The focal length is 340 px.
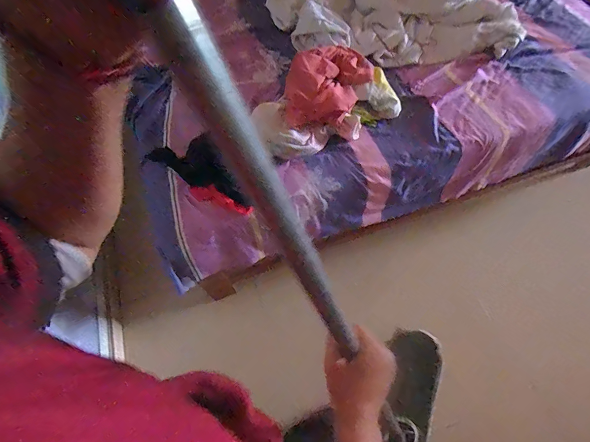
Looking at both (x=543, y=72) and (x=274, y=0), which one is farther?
(x=274, y=0)

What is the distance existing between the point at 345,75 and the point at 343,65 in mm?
42

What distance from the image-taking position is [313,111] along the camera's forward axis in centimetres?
98.2

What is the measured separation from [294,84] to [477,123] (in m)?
0.58

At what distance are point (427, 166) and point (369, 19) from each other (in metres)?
0.69

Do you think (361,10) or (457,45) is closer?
(457,45)

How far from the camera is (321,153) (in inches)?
39.76

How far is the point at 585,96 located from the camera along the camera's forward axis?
41.59 inches

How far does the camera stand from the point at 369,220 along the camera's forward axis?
3.734ft

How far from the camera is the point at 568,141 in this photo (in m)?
1.15

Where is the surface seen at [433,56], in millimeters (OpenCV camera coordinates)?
(486, -575, 1182)

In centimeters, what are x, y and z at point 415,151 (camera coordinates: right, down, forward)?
(35.7, -20.5, 100.1)

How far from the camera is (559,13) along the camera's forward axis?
1.29 m

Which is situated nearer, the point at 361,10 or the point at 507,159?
the point at 507,159

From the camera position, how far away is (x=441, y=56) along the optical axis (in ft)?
3.88

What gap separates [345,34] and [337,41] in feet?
0.20

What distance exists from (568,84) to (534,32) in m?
0.27

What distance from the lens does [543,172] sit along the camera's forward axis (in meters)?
1.36

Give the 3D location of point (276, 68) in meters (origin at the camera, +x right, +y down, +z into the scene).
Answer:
(-0.075, -0.600, 1.329)

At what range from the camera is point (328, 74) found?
1.02m

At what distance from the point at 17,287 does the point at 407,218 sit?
1.18m
